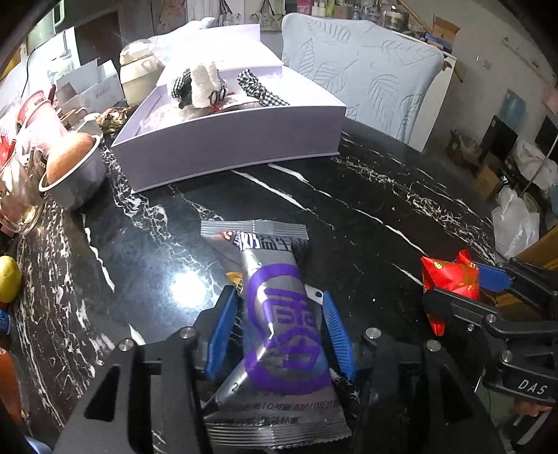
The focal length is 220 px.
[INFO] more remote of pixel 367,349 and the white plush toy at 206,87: The white plush toy at 206,87
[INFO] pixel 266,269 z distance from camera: 0.101 m
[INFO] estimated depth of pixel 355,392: 0.092 m
